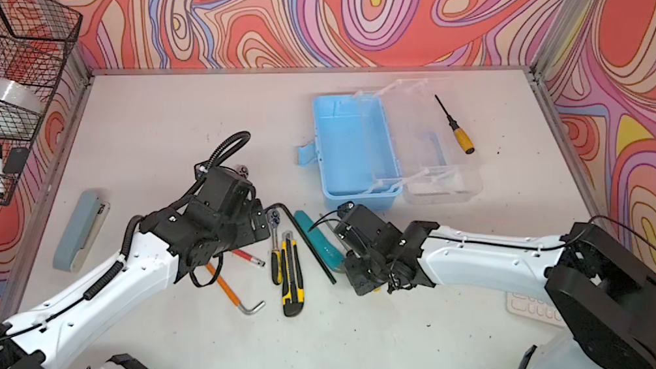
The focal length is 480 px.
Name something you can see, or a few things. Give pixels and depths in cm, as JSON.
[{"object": "large yellow black utility knife", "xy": [293, 297], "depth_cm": 85.4}]
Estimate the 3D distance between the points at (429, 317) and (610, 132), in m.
0.565
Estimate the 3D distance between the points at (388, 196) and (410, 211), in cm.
8.2
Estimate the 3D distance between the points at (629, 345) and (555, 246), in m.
0.103
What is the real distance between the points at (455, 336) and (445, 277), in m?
0.296
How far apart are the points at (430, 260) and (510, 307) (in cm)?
36.0
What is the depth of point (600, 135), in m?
1.056
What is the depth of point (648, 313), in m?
0.463
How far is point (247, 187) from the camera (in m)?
0.672
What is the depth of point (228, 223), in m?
0.725
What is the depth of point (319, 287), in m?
0.884
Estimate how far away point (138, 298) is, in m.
0.531
